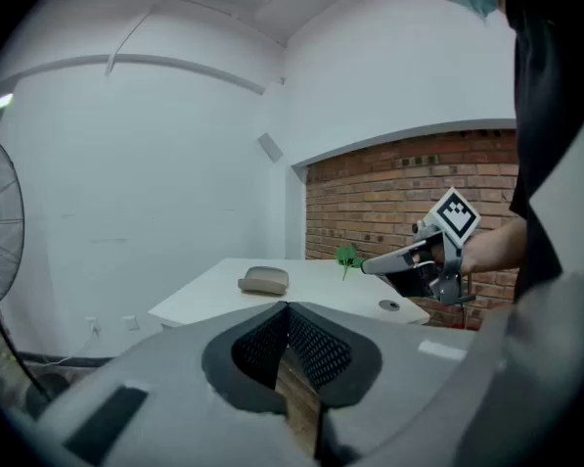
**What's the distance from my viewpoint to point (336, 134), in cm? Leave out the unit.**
73.8

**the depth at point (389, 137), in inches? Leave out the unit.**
22.8

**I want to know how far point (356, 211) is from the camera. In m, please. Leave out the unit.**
0.861

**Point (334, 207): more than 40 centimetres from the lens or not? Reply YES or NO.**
YES.

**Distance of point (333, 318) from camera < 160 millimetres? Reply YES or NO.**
YES.

